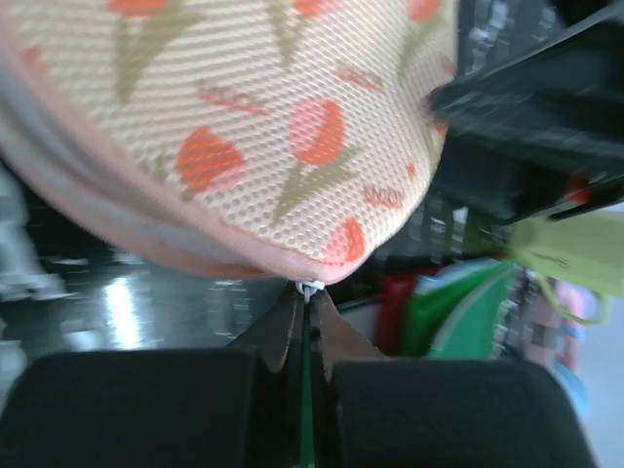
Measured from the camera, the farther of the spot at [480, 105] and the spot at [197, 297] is the spot at [197, 297].
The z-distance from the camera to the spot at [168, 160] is 9.3 cm.
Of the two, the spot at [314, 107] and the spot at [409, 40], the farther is the spot at [409, 40].
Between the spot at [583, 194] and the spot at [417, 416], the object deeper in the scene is the spot at [583, 194].
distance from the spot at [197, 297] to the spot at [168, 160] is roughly 10.9 cm
